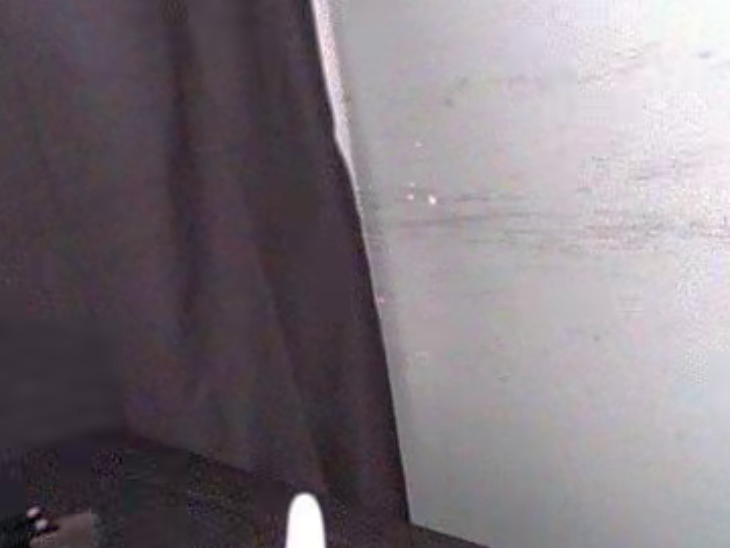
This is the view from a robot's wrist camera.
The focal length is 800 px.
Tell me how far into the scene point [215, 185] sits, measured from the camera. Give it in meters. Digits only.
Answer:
0.851
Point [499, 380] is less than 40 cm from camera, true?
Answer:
Nope
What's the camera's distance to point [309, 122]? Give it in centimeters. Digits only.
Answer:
85.8
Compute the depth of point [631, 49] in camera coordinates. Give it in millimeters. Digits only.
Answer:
694
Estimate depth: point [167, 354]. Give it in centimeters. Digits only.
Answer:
86.3
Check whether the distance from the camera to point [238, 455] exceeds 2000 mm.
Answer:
Nope
